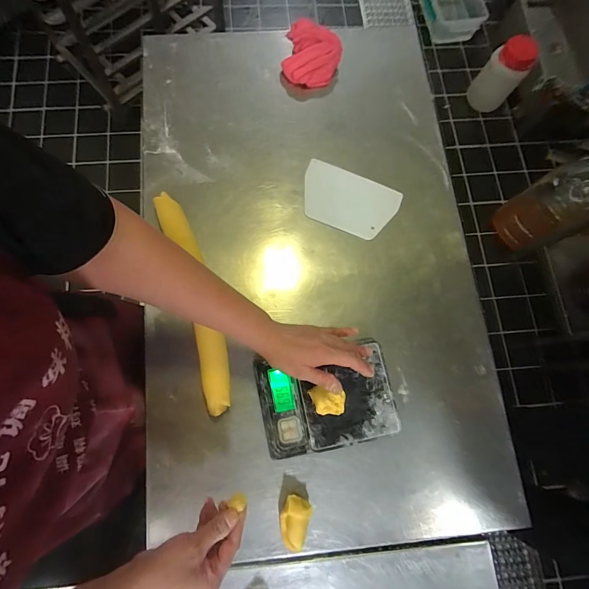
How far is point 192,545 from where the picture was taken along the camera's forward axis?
34.9 cm

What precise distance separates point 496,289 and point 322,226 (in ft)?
3.811

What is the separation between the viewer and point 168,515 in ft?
1.606

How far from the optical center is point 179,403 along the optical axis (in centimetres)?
52.4

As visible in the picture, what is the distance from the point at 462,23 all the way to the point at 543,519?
1982 mm

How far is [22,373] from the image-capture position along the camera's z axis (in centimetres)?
20.0

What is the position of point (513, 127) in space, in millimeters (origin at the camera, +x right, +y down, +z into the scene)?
(970, -747, 1596)

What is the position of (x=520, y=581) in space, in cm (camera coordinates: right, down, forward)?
(75.5, 96.4, 118.1)

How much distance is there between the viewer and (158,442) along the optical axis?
510mm

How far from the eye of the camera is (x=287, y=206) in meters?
0.625

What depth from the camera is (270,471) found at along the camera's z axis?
51.9cm

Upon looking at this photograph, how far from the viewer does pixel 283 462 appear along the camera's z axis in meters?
0.523

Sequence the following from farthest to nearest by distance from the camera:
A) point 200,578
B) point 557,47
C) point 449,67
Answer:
point 449,67 > point 557,47 > point 200,578

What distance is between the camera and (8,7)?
1215mm

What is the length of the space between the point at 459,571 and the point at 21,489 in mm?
594

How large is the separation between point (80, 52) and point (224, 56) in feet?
3.592

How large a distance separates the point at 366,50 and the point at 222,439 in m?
0.819

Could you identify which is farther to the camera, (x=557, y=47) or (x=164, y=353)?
(x=557, y=47)

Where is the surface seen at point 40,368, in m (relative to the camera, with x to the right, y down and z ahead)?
(-0.174, 0.051, 0.215)

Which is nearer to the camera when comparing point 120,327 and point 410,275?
point 120,327

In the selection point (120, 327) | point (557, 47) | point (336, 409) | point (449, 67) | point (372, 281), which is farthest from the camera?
point (449, 67)

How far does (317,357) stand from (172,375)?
25.4 cm

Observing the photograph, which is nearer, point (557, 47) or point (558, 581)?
point (558, 581)
